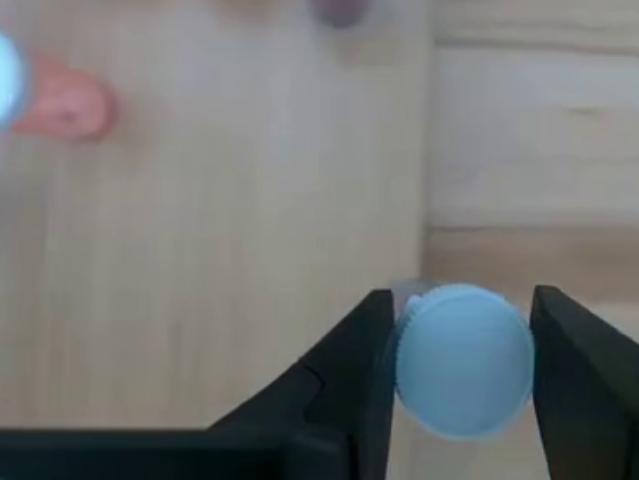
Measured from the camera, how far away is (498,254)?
24.9 centimetres

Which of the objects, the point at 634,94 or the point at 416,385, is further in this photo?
the point at 634,94

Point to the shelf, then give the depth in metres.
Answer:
(179, 199), 0.211 metres

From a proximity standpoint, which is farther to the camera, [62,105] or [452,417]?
[62,105]

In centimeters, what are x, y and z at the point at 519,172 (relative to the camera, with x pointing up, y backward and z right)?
(3.1, -24.5, 9.1)

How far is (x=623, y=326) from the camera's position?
25.0 centimetres

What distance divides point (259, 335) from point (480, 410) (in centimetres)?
13.0

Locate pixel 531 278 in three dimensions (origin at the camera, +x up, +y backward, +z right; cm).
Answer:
(-1.8, -25.0, 9.8)

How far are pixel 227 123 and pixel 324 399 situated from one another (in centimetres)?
15.7

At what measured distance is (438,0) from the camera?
0.775 ft

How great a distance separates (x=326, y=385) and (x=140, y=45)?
174 millimetres

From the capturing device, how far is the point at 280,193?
208 millimetres

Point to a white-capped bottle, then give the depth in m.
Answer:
(464, 360), 0.097 m

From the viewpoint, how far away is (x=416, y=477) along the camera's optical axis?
26.3 centimetres

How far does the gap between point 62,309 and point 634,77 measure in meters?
0.26

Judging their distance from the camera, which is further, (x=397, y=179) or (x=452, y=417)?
(x=397, y=179)

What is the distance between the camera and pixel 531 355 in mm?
91

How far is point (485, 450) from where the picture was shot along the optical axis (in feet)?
0.85

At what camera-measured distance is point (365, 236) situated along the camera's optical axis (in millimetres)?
209
